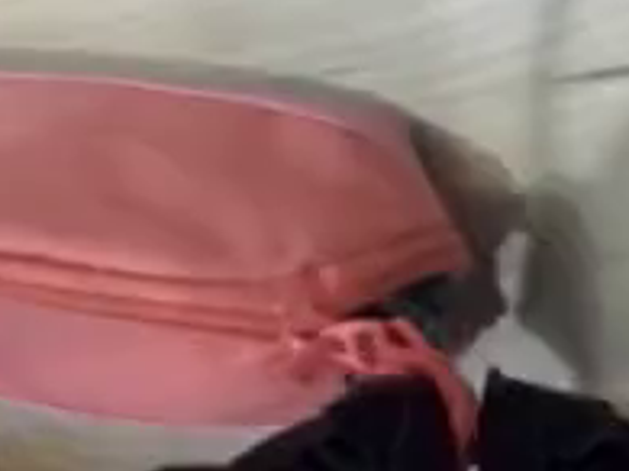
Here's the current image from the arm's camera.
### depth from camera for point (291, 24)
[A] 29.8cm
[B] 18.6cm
A

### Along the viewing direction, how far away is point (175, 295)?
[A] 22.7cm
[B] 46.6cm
A

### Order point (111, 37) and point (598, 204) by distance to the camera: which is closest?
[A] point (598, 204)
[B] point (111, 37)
A

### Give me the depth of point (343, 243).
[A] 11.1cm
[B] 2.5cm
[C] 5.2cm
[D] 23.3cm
D

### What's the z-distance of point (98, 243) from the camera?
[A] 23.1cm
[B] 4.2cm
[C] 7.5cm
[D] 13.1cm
A

